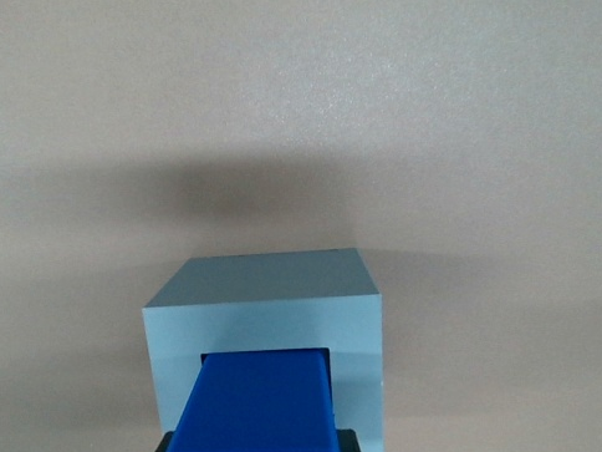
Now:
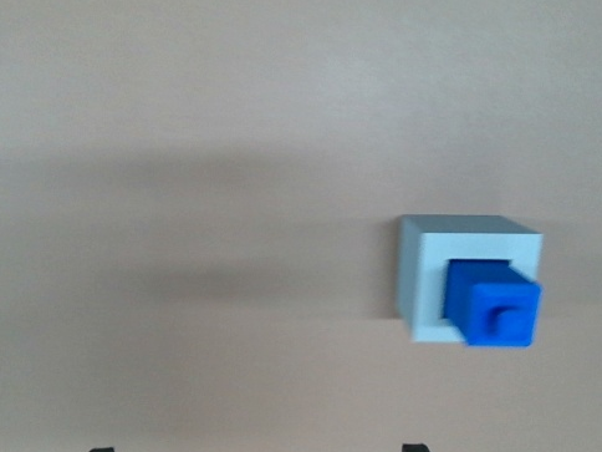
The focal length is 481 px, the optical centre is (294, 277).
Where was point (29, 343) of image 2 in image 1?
out of view
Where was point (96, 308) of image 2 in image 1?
out of view
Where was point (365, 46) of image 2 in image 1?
out of view
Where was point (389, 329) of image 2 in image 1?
hidden
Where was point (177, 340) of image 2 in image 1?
out of view
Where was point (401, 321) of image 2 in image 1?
hidden
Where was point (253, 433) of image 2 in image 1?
out of view
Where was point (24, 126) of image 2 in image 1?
out of view
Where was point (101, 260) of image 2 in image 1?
out of view
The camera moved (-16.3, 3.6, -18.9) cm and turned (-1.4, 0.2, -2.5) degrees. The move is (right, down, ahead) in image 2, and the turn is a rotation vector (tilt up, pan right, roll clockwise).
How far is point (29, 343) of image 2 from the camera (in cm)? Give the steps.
In image 1: out of view, so can't triangulate
Estimated depth ≈ 48.4 cm
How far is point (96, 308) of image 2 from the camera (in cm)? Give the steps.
In image 1: out of view, so can't triangulate
Estimated depth ≈ 47.3 cm
